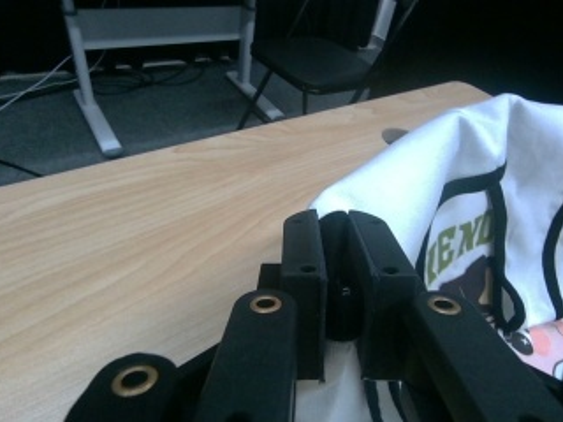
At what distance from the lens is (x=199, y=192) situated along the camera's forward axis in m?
0.310

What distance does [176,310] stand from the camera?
9.06 inches

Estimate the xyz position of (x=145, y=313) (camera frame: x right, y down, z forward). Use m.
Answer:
(-0.080, 0.060, 0.225)

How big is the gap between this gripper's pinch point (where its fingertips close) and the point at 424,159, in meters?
0.063

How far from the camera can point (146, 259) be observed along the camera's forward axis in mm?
254

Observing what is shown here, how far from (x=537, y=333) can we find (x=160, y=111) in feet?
5.670

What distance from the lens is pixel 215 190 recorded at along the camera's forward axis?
0.315 meters

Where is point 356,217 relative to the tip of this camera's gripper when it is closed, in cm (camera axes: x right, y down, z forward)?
(0.6, -0.6, -1.7)

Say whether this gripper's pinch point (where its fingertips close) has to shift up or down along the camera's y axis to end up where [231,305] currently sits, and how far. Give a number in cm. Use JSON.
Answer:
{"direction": "down", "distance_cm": 5.1}

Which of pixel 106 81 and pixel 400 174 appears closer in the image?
pixel 400 174

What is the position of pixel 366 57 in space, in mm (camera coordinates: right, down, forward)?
(611, -1099, 2703)

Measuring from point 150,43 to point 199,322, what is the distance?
5.538 feet

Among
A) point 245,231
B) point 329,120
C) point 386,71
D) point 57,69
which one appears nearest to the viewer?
point 245,231

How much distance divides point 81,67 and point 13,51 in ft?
1.351

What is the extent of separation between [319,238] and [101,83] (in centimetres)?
203.9

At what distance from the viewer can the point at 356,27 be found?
2.578 meters

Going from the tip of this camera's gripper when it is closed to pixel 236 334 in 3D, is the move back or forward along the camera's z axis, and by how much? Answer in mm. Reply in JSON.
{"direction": "back", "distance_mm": 52}

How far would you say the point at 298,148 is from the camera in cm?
38.0

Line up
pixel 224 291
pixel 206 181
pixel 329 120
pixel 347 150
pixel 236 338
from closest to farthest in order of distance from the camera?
pixel 236 338, pixel 224 291, pixel 206 181, pixel 347 150, pixel 329 120

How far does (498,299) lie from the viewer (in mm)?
244

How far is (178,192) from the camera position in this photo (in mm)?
307

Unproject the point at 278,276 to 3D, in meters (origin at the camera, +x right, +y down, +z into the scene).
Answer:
(-0.001, 0.015, 0.085)

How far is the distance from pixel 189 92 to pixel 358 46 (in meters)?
1.419

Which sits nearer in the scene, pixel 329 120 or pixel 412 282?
pixel 412 282

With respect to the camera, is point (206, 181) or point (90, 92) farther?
point (90, 92)

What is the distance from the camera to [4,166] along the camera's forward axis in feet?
4.376

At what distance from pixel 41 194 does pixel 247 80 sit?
1795 mm
